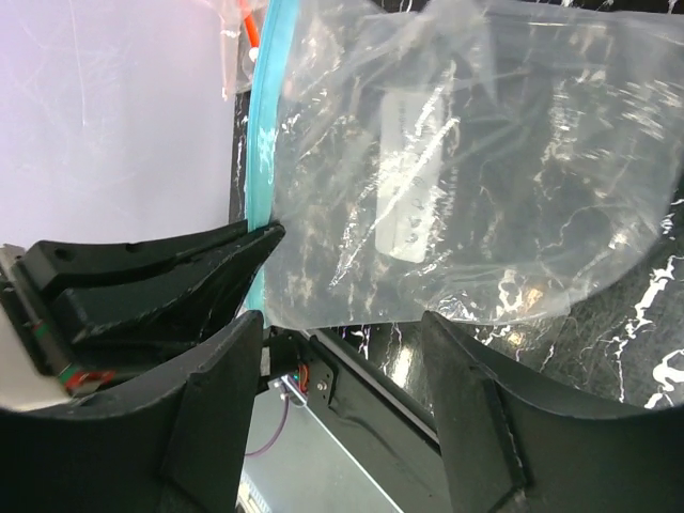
How far apart sideways are the gripper tips and the teal zipper, and in what direction, in mm?

37 left

How far is it, along the gripper's heading, from the fingertips to the teal zipper, in mm? Leave out the unit.

99

